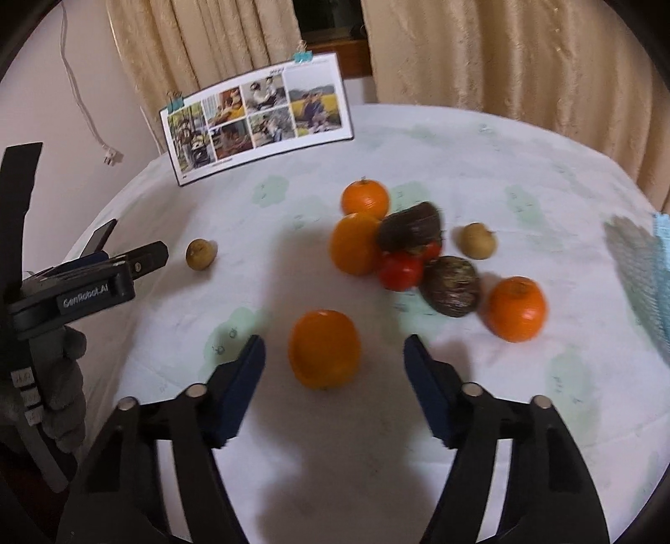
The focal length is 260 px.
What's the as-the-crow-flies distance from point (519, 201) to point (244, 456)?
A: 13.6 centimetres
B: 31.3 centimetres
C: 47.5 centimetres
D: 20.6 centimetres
B: 31.3 centimetres
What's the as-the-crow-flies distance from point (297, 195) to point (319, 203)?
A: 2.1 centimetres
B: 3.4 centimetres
B: 3.4 centimetres
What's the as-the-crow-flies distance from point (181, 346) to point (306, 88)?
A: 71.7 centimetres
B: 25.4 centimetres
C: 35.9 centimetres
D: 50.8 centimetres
C: 35.9 centimetres
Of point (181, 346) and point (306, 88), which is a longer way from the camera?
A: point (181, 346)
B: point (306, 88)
B: point (306, 88)
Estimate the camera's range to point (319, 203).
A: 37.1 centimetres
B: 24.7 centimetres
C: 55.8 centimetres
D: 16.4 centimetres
B: 24.7 centimetres
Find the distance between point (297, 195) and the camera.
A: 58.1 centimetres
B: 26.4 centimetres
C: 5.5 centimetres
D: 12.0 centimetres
B: 26.4 centimetres
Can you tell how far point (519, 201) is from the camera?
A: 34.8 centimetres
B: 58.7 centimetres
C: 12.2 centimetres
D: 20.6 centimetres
D: 20.6 centimetres
